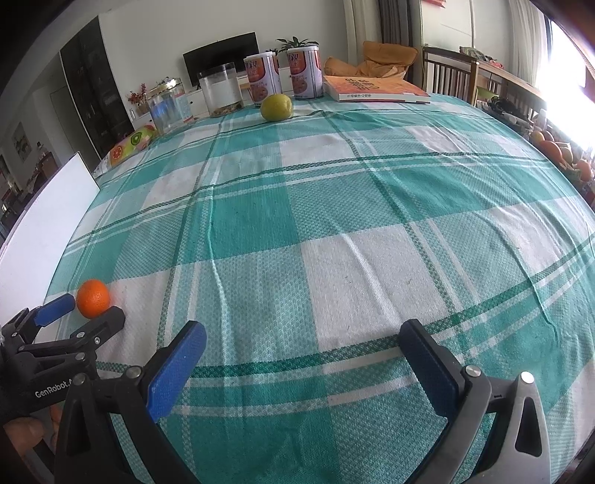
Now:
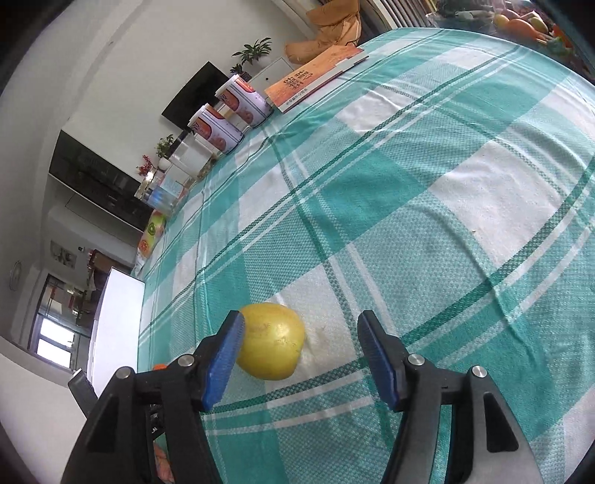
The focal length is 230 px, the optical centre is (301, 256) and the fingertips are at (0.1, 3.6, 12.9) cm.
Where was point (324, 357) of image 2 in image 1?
[412, 311]
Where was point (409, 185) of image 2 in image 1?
[473, 201]
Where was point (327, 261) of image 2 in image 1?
[407, 224]
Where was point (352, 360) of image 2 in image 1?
[445, 316]
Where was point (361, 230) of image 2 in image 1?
[439, 213]
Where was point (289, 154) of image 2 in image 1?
[350, 131]
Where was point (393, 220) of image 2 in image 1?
[464, 217]
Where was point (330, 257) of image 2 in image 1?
[411, 222]
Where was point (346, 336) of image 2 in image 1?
[435, 293]
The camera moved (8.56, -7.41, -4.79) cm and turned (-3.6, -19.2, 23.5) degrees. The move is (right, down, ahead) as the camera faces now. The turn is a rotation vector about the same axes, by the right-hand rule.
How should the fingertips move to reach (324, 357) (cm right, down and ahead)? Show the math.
Same point in image 1: (412, 311)
Lens distortion: large, but it mostly cancels out here
Without the rotation = (412, 311) rotated by (3.6, 19.2, -23.5) degrees = (542, 229)
Disparity in x = 542 − 324 = 218 px
Pixels from centre = 542 − 301 = 241 px
Depth = (focal length × move right − pixels from centre × move ahead) ÷ disparity = (230 × 8.56 − 241 × (-4.79)) ÷ 218 = (1968.8 − (-1154.39)) ÷ 218 = 3123.19 ÷ 218 = 14.3 cm
Right of the camera ≈ 1.6 cm
Down from the camera ≈ 6.8 cm
Offset = (right, down, depth) − fingertips = (1.6, 6.8, 14.3) − (0.1, 3.6, 12.9) = (1.5, 3.2, 1.4) cm
If I closed now, would that point be between the fingertips? no
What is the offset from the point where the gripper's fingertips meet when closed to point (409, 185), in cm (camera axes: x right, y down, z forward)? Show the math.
Same point in image 1: (473, 201)
Lens distortion: too large to triangulate
Depth ≈ 14.7 cm
Right of the camera ≈ 7.9 cm
Down from the camera ≈ -5.1 cm
Offset = (right, down, depth) − fingertips = (7.9, -5.1, 14.7) − (0.1, 3.6, 12.9) = (7.8, -8.7, 1.8) cm
If I closed now, would that point be between the fingertips? no
